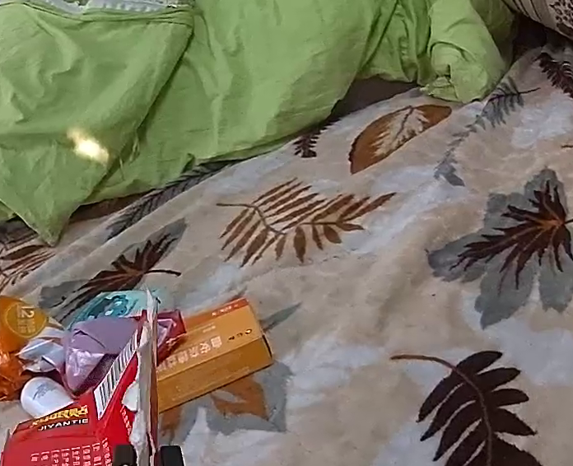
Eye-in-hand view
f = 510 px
**Estimate depth: the spot at (505, 213).
1: 0.533 meters
2: 0.776 meters
3: 0.366 meters
4: 1.130 meters**
3

**I want to know how far the spot at (352, 22) is from the camera.
1: 0.604 meters
2: 0.375 meters**
1

**Compute the depth of the spot at (31, 291) in camera coordinates.
1: 0.931 meters
2: 1.848 meters
3: 0.469 meters**
3

**Guess how far the spot at (504, 125) is from the lens.
1: 0.489 meters
2: 0.277 meters**
1

**What's the distance to the spot at (328, 198) from the camera position?
1: 0.998 meters
2: 0.101 meters
3: 0.465 meters
4: 0.217 meters**
3

